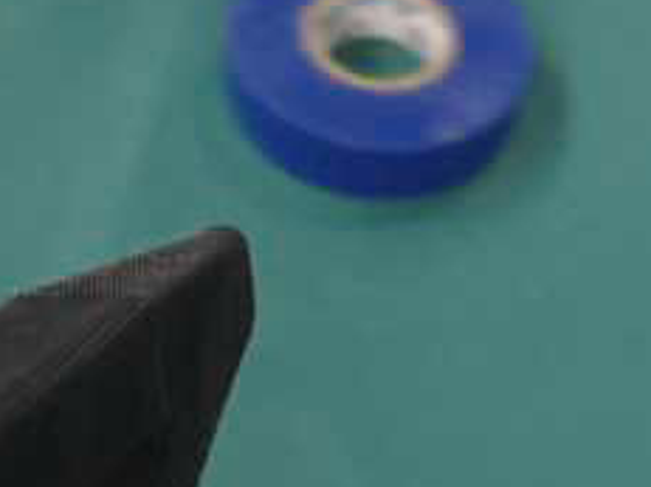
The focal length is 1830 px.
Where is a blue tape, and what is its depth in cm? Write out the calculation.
Location: (328, 122)
Opposite edges: (229, 61), (531, 61)
Size in pixels = 531 − 229 = 302 px
Physical size ≈ 7.2 cm
Depth = focal length × physical size / size in pixels = 1830 × 7.2 / 302 = 43.6 cm
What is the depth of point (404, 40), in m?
0.460
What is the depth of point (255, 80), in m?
0.425
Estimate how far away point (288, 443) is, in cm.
38.6
